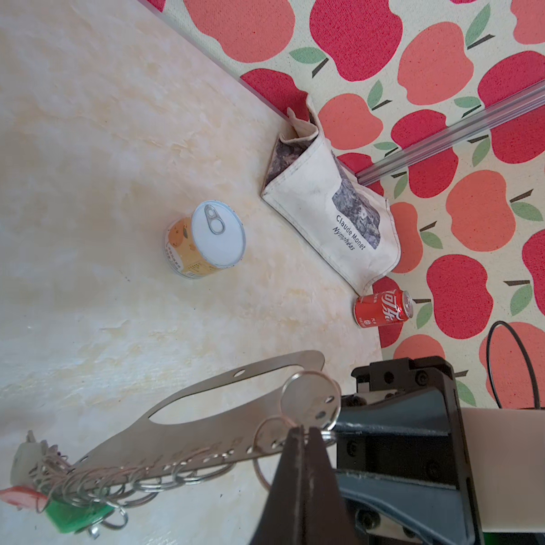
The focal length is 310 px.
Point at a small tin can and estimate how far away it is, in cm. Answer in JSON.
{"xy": [205, 239], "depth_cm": 33.3}
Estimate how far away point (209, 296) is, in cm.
39.0
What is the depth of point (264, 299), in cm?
46.6
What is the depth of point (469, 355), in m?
0.684
